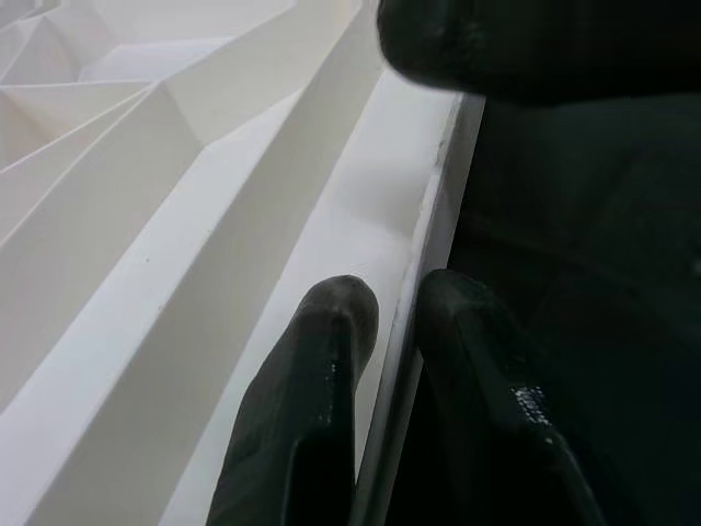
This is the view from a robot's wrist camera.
Input: Out of the surface at (299, 370) and the surface at (107, 255), which is closer in? Reply in plain English.
Output: Comparing the surface at (299, 370) and the surface at (107, 255), the smaller distance from the camera belongs to the surface at (299, 370).
Input: Let me know the depth of the surface at (569, 274). A rough figure will do. Reply in plain English.
Output: The surface at (569, 274) is at a depth of 0.13 metres.
Input: How far from the camera would you say the surface at (135, 226) is? A rough figure will do. Reply in plain English.
Output: The surface at (135, 226) appears at a camera distance of 0.18 metres.
